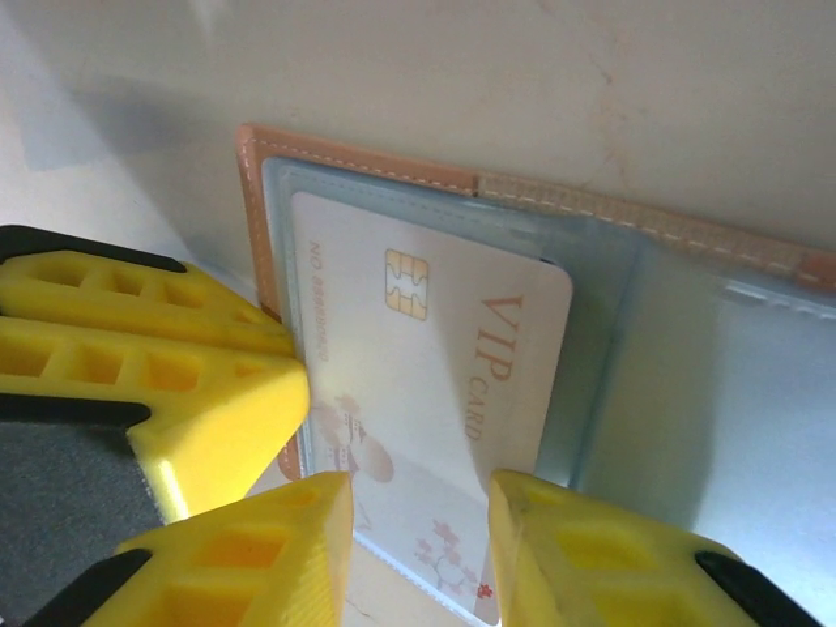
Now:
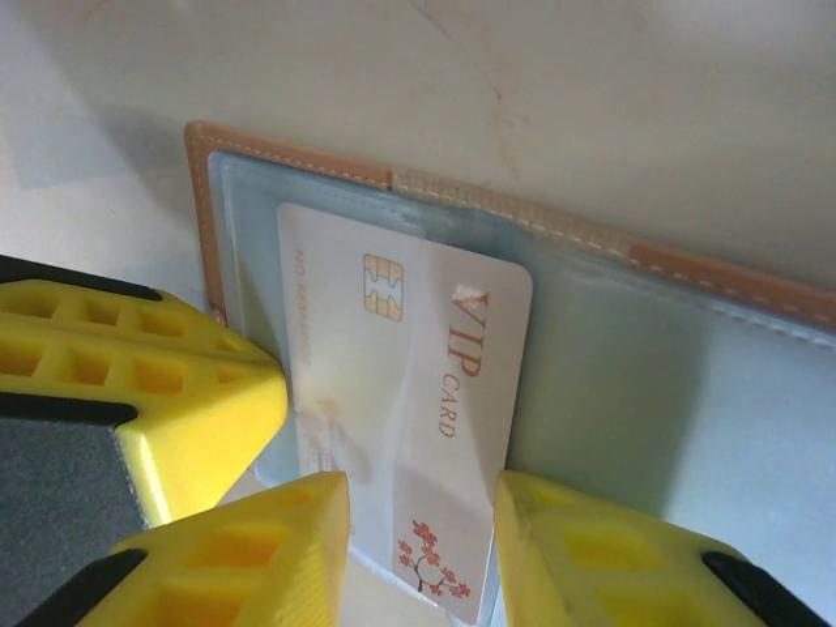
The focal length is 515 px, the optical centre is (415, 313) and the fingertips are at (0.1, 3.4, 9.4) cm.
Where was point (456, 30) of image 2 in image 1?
[562, 9]
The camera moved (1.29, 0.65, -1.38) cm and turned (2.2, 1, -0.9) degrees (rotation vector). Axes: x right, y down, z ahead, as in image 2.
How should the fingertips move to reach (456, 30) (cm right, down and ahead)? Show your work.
Same point in image 1: (562, 9)
Lens distortion: small
Without the rotation = (562, 9) rotated by (-2.2, -1, 0.9) degrees = (554, 39)
Shift in x = 554 - 456 = 98 px
Pixels from centre = 554 - 415 = 139 px
Depth = (focal length · move right - pixels from centre · move ahead) / shift = (515 · 1.29 - 139 · (-1.38)) / 98 = (664.35 - (-191.82)) / 98 = 856.17 / 98 = 8.7 cm
Right of the camera = (x - centre x) · depth / focal length = (456 - 415) · 8.7 / 515 = 0.7 cm
Down from the camera = (y - centre y) · depth / focal length = (30 - 313) · 8.7 / 515 = -4.8 cm
Offset = (right, down, depth) - fingertips = (0.7, -4.8, 8.7) - (0.1, 3.4, 9.4) = (0.6, -8.2, -0.7) cm
If I closed now, would that point be between the fingertips? no
